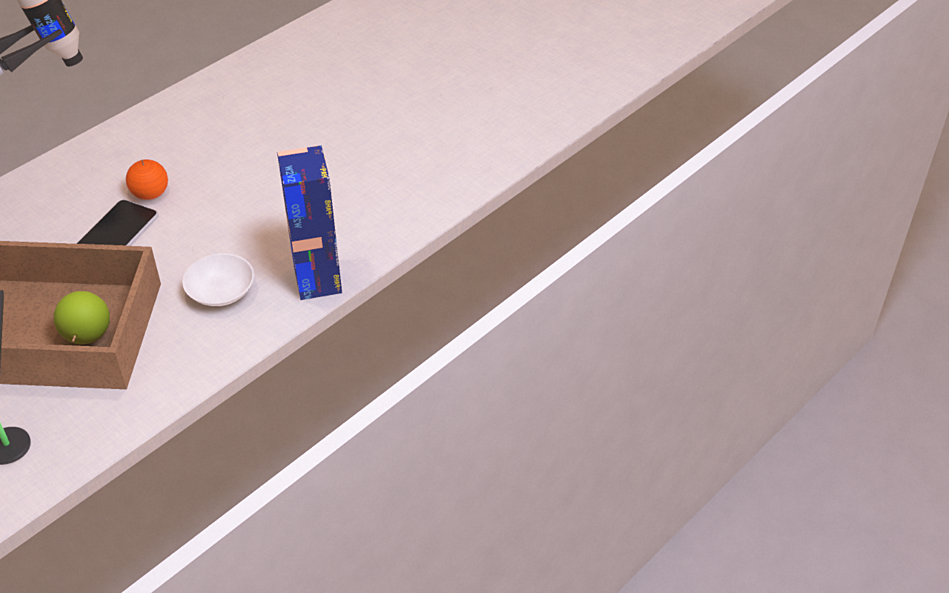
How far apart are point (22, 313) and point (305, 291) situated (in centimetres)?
40.2

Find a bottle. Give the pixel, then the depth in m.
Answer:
[51,21], 1.924 m

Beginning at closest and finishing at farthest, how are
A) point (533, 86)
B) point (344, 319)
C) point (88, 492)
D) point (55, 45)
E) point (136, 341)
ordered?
point (88, 492) < point (136, 341) < point (55, 45) < point (533, 86) < point (344, 319)

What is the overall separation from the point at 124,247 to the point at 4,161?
5.180ft

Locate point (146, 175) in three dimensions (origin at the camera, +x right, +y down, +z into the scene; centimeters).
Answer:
(-50.0, -18.5, 190.9)

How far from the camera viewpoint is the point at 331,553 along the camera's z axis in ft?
4.614

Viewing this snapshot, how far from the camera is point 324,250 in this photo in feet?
5.712

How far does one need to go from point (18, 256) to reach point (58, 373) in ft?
0.724

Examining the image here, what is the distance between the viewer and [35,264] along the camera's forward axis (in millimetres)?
1796

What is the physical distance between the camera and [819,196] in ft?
6.588

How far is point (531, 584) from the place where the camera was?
194.3cm

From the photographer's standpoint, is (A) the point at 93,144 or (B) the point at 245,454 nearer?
(A) the point at 93,144

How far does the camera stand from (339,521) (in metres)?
1.384

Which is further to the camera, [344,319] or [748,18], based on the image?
[344,319]

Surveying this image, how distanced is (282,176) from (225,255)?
0.748 ft

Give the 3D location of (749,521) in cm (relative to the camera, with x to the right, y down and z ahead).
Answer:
(52.9, 43.3, 241.1)

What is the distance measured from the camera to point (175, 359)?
5.646ft

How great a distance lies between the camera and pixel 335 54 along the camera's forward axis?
221.9 cm
